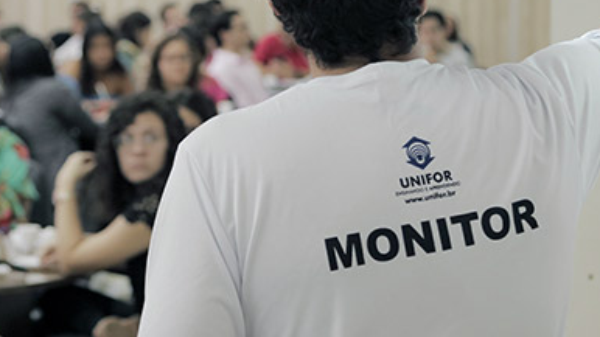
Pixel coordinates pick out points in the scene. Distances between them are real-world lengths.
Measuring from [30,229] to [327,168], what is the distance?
412 cm

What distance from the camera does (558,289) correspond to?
5.15 ft

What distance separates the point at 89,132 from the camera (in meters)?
7.64

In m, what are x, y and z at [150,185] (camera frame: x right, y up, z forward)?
(-0.50, -0.06, 4.92)

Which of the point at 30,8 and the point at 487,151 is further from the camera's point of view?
the point at 30,8

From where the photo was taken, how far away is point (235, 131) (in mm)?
1457

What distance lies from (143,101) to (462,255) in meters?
3.60

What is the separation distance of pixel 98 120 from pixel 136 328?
4.20m

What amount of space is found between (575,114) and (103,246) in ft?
10.9

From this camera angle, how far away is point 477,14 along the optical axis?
46.4 ft

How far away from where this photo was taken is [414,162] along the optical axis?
147cm

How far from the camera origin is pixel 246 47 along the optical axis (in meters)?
11.7

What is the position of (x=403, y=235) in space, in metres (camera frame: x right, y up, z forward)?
(0.10, -0.07, 1.47)

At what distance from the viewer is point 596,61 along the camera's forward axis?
163 centimetres

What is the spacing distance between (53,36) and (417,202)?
1099cm

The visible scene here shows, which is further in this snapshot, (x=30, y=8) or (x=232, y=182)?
(x=30, y=8)

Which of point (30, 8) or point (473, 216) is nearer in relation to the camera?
point (473, 216)

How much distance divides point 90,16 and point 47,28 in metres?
3.08

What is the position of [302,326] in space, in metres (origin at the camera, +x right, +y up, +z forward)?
(0.00, -0.16, 1.48)

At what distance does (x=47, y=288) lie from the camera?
5092 mm

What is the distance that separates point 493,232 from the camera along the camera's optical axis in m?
1.50
